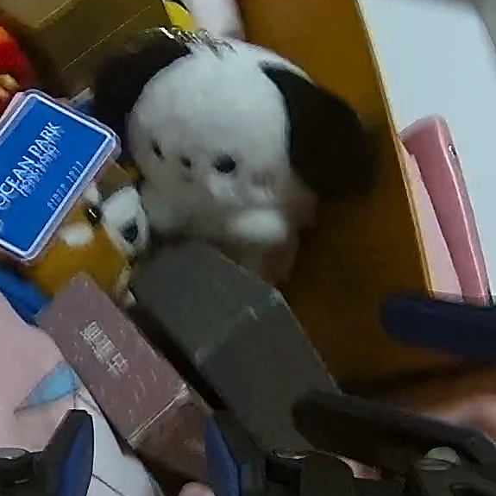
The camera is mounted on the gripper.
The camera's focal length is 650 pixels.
On which side should I place a label so it stays clear of the mauve carton near <122, 372>, right or left?
=> Right.
Suppose a fan blew on the gold box near <84, 10> from the side that faces away from the centre of the picture. Which way would it get pushed, right or left?
=> Right.
